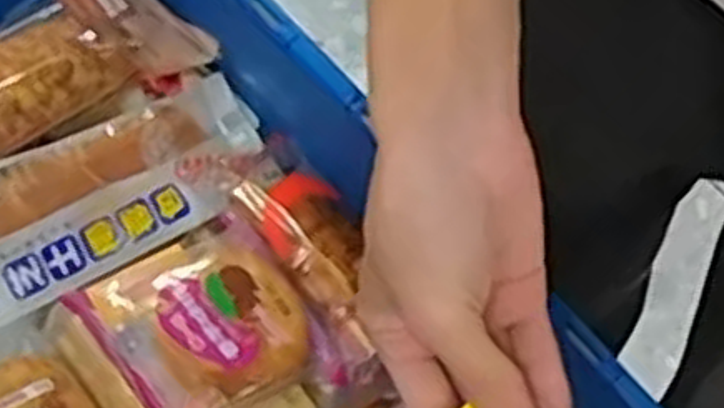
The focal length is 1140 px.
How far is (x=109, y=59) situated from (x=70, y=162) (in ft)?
0.236

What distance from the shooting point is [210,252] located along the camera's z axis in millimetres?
623

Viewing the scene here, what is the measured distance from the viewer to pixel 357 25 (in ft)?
4.803

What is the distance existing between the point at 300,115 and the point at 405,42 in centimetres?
34.2

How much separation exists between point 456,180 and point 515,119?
0.103 ft

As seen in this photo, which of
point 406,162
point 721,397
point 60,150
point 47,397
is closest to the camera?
point 406,162

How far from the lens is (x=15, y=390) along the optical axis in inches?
22.59

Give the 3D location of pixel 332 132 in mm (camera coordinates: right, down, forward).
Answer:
(-19, -46, 731)

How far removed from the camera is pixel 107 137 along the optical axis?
648mm

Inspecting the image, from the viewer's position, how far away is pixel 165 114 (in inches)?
26.37

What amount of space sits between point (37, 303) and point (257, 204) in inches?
5.25

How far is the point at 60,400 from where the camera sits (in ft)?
1.916

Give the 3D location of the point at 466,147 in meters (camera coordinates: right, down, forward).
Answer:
(0.036, -0.019, 0.389)

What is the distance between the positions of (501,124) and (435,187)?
0.033 metres

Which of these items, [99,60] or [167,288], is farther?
[99,60]

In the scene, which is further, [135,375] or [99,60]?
[99,60]

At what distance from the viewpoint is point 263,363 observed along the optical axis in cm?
58.3

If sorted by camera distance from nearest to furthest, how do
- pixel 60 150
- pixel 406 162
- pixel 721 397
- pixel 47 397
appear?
pixel 406 162, pixel 47 397, pixel 60 150, pixel 721 397

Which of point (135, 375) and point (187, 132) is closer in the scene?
point (135, 375)

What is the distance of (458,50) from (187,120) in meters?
0.320

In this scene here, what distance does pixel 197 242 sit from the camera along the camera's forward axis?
653 mm

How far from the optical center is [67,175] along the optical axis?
631 millimetres

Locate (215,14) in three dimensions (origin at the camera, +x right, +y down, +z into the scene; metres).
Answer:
(-0.093, -0.121, 0.724)
